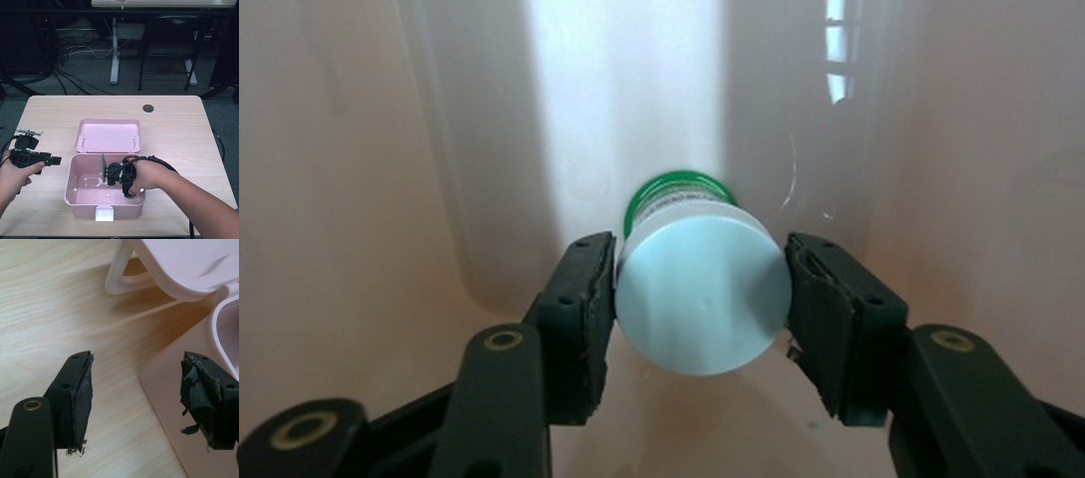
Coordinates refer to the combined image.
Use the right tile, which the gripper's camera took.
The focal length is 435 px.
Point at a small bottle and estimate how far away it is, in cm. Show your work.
Location: (702, 299)
Endpoints: (619, 273), (788, 273)
Size in the image = 788 − 619 = 169 px
Actual size ≈ 3.3 cm
Depth = focal length × actual size / size in the image = 435 × 3.3 / 169 = 8.5 cm
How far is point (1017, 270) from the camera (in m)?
0.160
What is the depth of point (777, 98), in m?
0.131
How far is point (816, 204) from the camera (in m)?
0.143
